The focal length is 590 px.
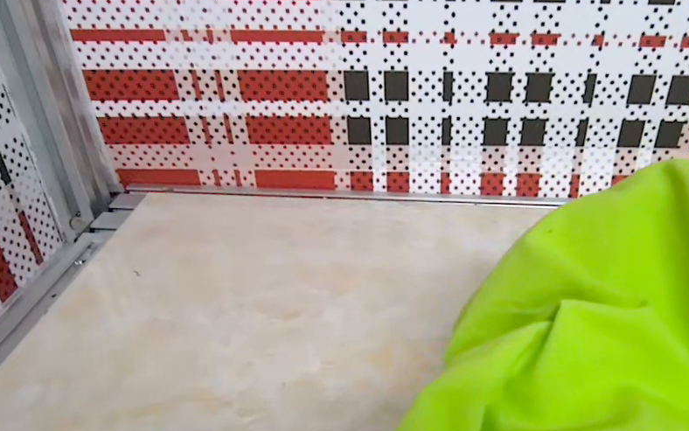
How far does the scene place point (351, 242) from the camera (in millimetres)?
409

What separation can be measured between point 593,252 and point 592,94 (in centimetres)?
28.9

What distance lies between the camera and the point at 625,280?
0.642ft

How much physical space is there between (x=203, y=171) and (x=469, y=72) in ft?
0.771

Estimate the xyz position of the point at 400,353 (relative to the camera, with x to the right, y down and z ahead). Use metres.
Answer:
(0.031, 0.070, 0.309)

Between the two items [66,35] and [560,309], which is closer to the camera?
[560,309]

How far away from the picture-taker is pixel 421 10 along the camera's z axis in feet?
1.463

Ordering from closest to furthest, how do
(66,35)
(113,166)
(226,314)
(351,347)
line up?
(351,347), (226,314), (66,35), (113,166)

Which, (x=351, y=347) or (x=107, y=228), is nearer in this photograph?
(x=351, y=347)

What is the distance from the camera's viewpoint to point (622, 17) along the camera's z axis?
0.425 m

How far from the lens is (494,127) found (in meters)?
0.479

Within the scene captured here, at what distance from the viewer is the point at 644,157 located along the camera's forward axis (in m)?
0.469

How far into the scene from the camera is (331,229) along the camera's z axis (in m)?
0.425

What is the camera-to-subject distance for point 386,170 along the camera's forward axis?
0.507m

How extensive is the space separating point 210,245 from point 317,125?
137mm

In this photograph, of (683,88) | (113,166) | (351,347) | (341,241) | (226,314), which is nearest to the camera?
(351,347)

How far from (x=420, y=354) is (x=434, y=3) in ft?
0.822

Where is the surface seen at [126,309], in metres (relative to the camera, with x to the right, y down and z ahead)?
(-0.126, 0.054, 0.363)

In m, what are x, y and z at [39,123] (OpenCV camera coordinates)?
(-0.221, -0.058, 0.486)

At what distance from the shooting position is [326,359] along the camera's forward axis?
1.018 ft

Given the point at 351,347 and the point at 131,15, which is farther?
the point at 131,15

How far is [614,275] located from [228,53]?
0.358m

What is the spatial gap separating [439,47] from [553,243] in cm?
27.1
